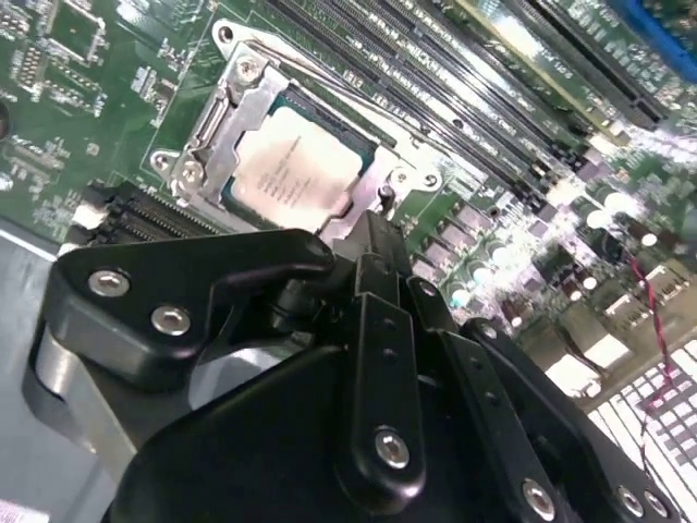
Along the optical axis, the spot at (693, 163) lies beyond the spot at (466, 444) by 4.0 inches.
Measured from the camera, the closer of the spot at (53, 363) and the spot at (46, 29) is the spot at (53, 363).
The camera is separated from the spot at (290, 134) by 6.4 inches.
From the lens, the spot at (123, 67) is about 6.3 inches away.
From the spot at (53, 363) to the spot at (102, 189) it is 4.5 inches.
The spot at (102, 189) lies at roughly 6.6 inches from the camera.
